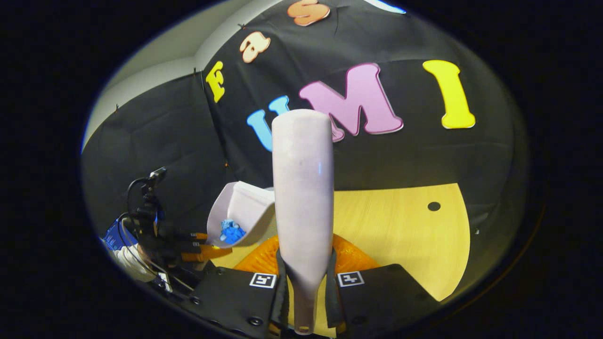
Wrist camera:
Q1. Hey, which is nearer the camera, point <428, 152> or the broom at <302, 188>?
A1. broom at <302, 188>

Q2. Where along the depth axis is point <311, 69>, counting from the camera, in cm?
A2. 44.4

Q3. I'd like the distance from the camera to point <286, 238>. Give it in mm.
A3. 92

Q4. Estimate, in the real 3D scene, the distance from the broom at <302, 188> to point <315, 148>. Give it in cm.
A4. 2.7

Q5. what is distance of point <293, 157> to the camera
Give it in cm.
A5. 8.6

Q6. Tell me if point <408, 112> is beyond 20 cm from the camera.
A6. Yes

